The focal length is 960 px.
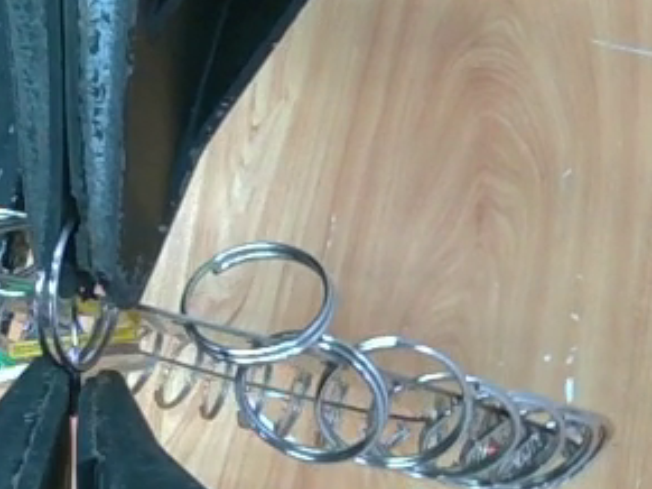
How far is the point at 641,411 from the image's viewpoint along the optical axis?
36.5cm

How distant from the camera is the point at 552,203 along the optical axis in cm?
38.4

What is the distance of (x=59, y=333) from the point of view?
0.130m

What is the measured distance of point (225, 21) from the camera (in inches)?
5.96

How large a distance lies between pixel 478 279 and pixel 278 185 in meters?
0.083

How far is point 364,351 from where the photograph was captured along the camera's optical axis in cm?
36.3

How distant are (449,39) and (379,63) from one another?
0.093 ft

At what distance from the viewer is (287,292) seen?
377 mm

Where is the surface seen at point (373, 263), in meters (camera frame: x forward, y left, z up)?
(0.379, -0.016, -0.007)

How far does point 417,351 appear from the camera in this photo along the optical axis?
0.364 m

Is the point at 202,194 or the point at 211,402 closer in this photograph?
the point at 211,402

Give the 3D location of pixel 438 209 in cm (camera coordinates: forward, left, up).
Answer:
(38.4, -4.0, 1.3)

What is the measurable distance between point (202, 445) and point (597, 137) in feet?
0.615

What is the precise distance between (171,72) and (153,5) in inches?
0.46

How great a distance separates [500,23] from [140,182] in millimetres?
299

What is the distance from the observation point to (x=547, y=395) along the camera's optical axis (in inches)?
14.46

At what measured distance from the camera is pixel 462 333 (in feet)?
1.222

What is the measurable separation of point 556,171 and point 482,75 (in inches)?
1.85

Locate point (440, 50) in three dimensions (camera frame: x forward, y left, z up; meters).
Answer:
(0.400, -0.043, 0.076)
